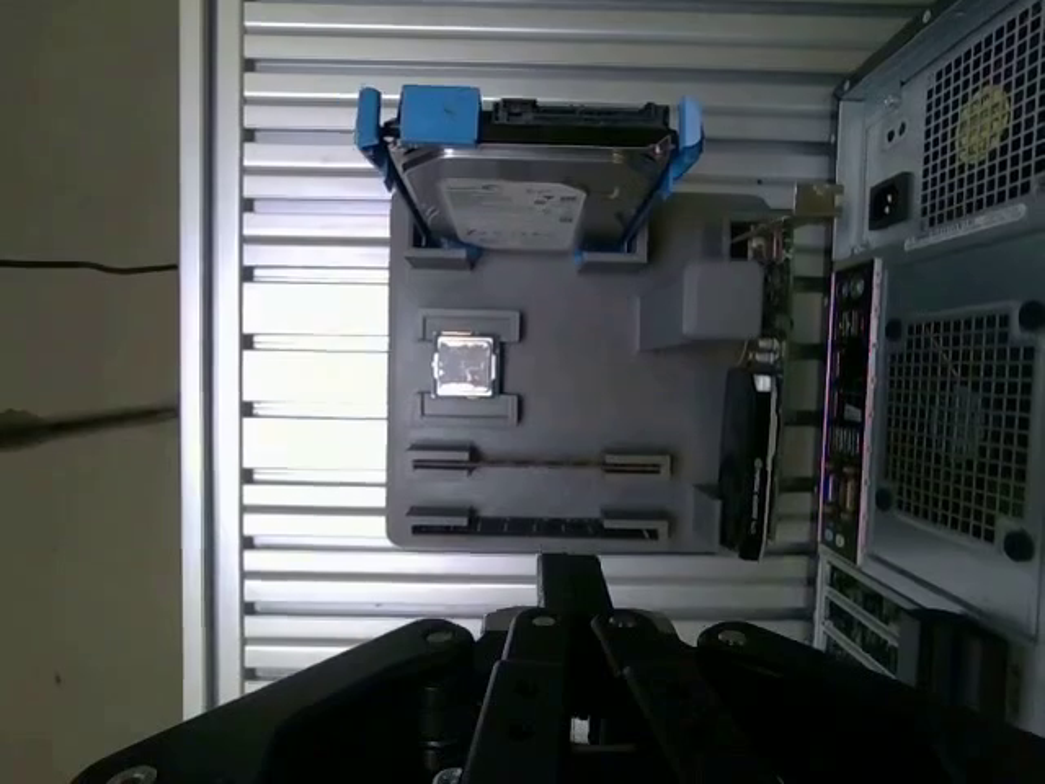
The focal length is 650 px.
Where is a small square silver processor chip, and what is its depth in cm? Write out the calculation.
Location: (466, 358)
Endpoints: (433, 365), (495, 365)
Apparent span = 495 − 433 = 62 px
Real span ≈ 3.4 cm
Distance = focal length × real span / apparent span = 650 × 3.4 / 62 = 35.6 cm
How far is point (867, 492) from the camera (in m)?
0.321
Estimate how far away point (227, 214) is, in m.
0.371
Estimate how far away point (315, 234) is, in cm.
37.2
